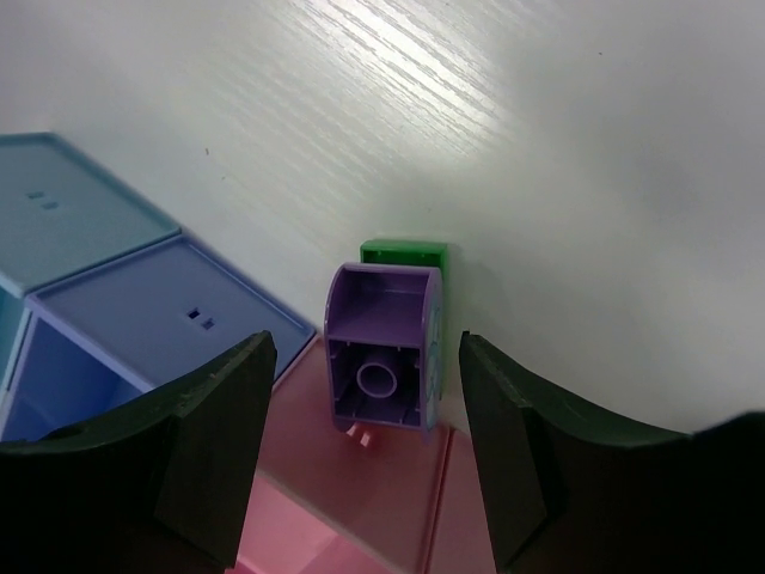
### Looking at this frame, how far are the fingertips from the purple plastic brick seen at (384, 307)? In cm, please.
It's 1.4 centimetres.

